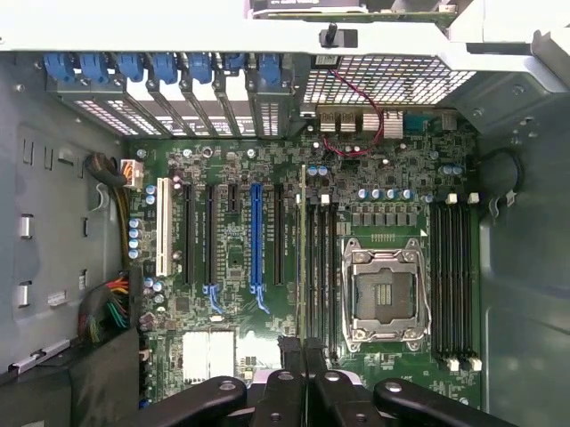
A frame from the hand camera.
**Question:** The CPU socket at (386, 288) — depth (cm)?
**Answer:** 32.0

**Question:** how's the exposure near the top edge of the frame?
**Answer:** Very bright, close to washed out

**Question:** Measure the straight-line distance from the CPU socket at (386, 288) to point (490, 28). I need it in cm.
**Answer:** 25.2

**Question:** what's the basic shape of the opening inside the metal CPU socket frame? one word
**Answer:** Square

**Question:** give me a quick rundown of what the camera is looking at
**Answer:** It's a view into an open computer case with a green motherboard mounted inside. The board has a CPU socket with a metal frame, memory slots on both sides of it, and a row of expansion slots to the left. Black gripper parts stick in from the bottom edge, and a few cable bundles run along the left side.

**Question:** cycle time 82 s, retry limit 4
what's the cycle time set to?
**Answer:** The cycle time is 82 s.

